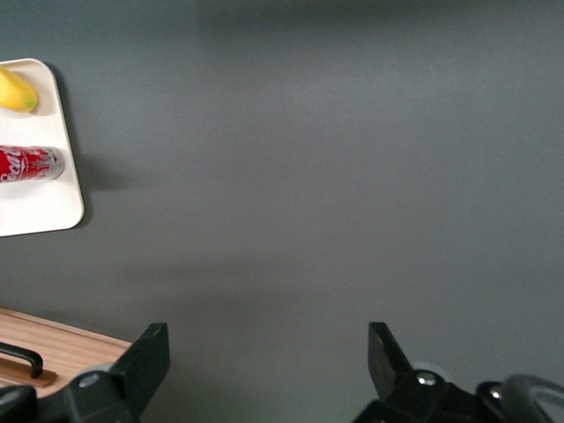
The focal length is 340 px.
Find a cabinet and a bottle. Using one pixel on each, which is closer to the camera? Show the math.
Cabinet: at (62, 352), depth ≈ 53.0 cm
Bottle: at (25, 164), depth ≈ 46.4 cm
Comparison: 46.4 < 53.0
Closer to the camera: bottle
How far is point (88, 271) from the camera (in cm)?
57.7
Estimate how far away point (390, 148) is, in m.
0.53
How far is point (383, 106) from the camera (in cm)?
51.9
